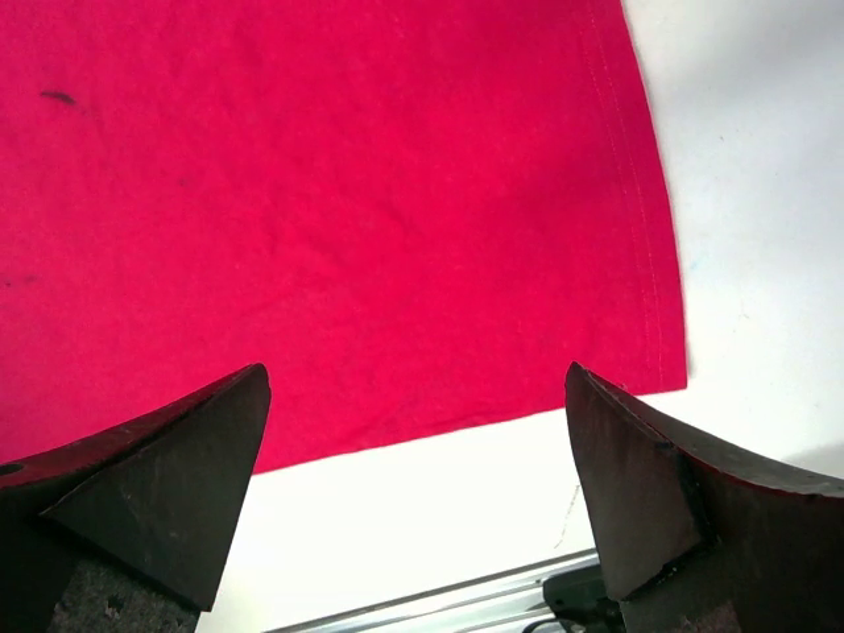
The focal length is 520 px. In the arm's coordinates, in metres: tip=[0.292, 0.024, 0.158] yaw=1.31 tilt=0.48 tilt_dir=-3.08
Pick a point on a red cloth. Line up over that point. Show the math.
Red cloth: at (400, 203)
Spot straight below the gripper: (469, 239)
Offset right in the image ≈ -0.037 m
Offset up in the image ≈ 0.019 m
Image right, in the arm's axes = (cos(yaw), sin(yaw)) = (cos(1.31), sin(1.31)) = (0.258, 0.966)
Image up, in the arm's axes = (-sin(yaw), cos(yaw)) = (-0.966, 0.258)
Move = offset right · image right + offset up · image up = -0.037 · (0.258, 0.966) + 0.019 · (-0.966, 0.258) = (-0.028, -0.031) m
Target = tip + move = (0.292, 0.024) + (-0.028, -0.031) = (0.264, -0.007) m
Distance to move = √((-0.028)² + (-0.031)²) = 0.042 m
Lined up to begin with (within 0.02 m)? 0.042 ≥ 0.02, so no
